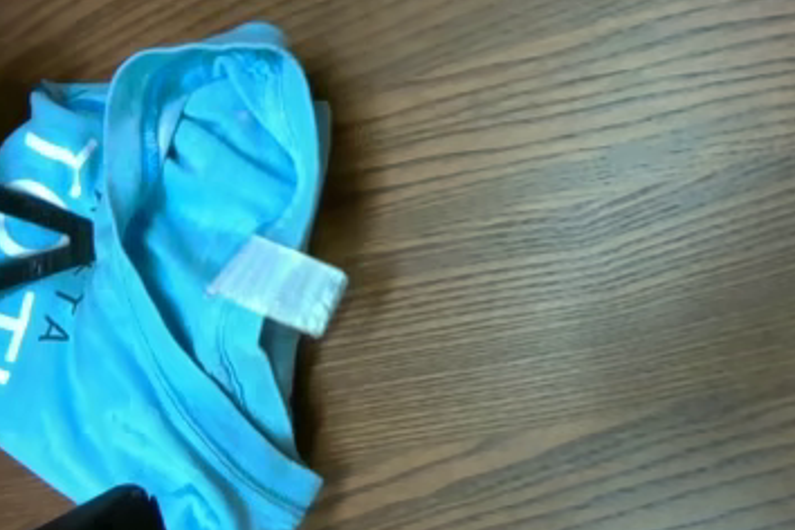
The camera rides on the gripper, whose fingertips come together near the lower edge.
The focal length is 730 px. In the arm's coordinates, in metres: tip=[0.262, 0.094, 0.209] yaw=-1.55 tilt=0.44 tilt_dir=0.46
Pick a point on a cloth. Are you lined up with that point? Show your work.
Cloth: pixel (115, 378)
Going straight down, the gripper lands at: (604, 326)
Offset right in the image ≈ -0.203 m
Offset up in the image ≈ -0.023 m
Image right, in the arm's axes = (cos(yaw), sin(yaw)) = (cos(-1.55), sin(-1.55)) = (0.021, -1.000)
Image up, in the arm's axes = (-sin(yaw), cos(yaw)) = (1.000, 0.021)
Move = offset right · image right + offset up · image up = -0.203 · (0.021, -1.000) + (-0.023) · (1.000, 0.021) = (-0.027, 0.203) m
Target = tip + move = (0.262, 0.094) + (-0.027, 0.203) = (0.235, 0.297) m
Length of the move = √((-0.027)² + 0.203²) = 0.205 m
Lined up (within 0.02 m)? 0.205 ≥ 0.02, so no
